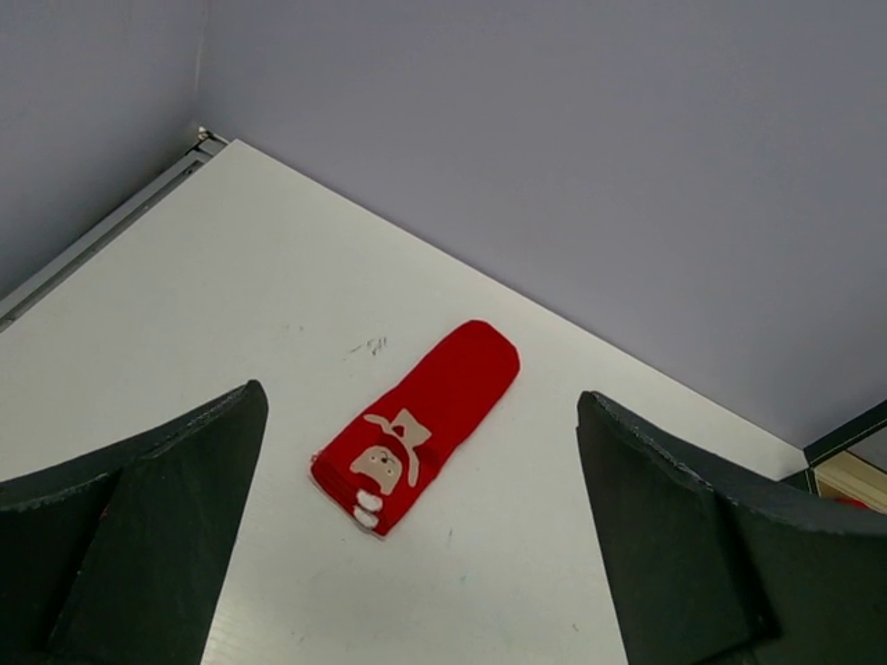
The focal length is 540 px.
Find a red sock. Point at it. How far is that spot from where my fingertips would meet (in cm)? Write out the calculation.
Where the fingertips would meet: pixel (419, 400), depth ≈ 14.9 cm
Red sock: pixel (383, 460), depth ≈ 44.6 cm
Ahead = object depth - fingertip depth = 44.6 - 14.9 = 29.7 cm
Right of the fingertips ≈ -4.2 cm
Down from the fingertips ≈ 8.5 cm
Straight-line distance = √(ahead² + right² + down²) = √(29.7² + (-4.2)² + 8.5²) = 31.2 cm
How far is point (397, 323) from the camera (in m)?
0.551
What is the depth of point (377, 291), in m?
0.566
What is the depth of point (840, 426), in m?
0.635
